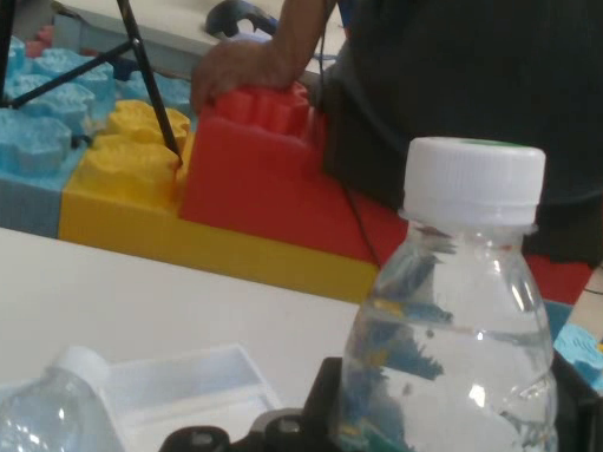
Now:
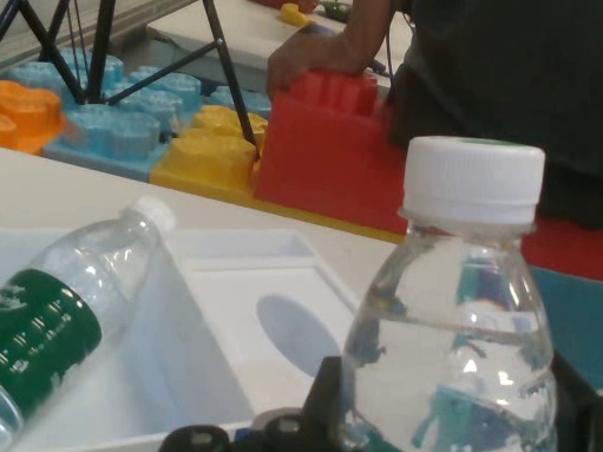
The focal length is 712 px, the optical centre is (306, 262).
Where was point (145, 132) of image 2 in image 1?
[56, 145]
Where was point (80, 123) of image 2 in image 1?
out of view
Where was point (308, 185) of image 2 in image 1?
[237, 206]
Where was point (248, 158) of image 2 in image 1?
[170, 171]
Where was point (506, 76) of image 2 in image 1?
[444, 110]
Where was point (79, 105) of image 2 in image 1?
out of view
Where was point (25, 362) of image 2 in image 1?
out of view
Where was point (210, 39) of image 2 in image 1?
[122, 15]
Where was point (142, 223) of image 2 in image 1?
[71, 384]
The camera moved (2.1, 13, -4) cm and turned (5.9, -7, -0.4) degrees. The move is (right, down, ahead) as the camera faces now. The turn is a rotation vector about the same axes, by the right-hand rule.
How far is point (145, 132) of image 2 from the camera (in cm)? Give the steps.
Same point in image 1: (56, 145)
Lens distortion: small
Corrected for the turn = (56, 145) rotated by (-5.9, 7, 0.4) degrees = (153, 221)
Shift in y = 221 - 132 = 89 px
Pixels from centre = 221 - 262 = -41 px
Depth = (focal length × move down - pixels from centre × move ahead) / shift = (712 × 13 - (-41) × (-4)) / 89 = (9256 - 164) / 89 = 9092 / 89 = 102.2 cm
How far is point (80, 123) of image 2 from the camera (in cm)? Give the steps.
Same point in image 1: out of view, so can't triangulate
Depth ≈ 100.3 cm
